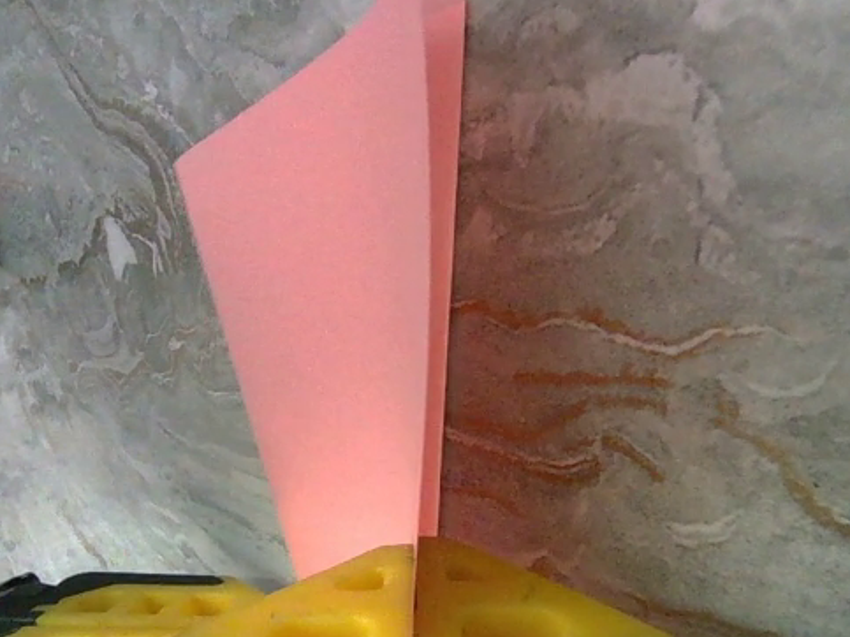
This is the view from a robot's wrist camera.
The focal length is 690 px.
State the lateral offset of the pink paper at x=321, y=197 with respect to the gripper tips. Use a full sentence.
The lateral move that lines the hand up with the pink paper at x=321, y=197 is 15 mm to the left.

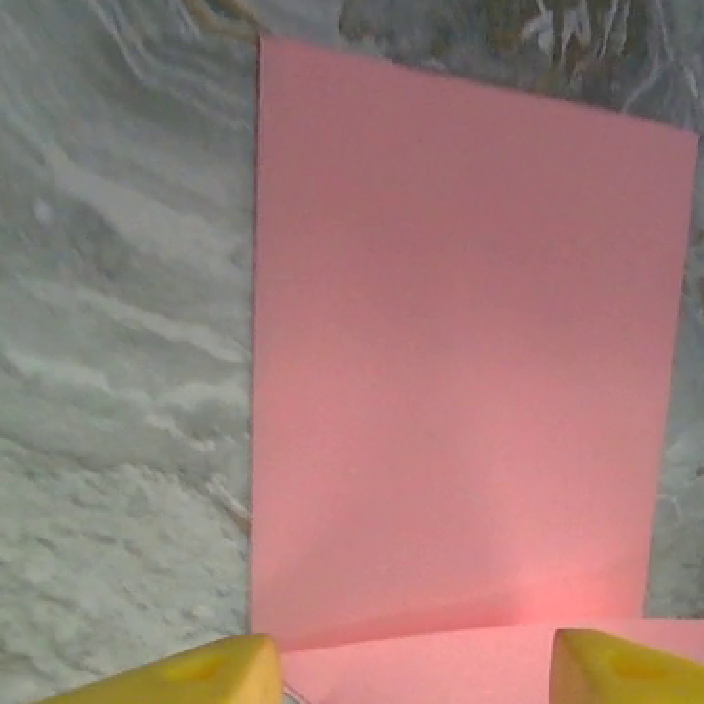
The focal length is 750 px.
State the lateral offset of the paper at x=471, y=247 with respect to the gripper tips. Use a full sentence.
The lateral move that lines the hand up with the paper at x=471, y=247 is 11 mm to the right.

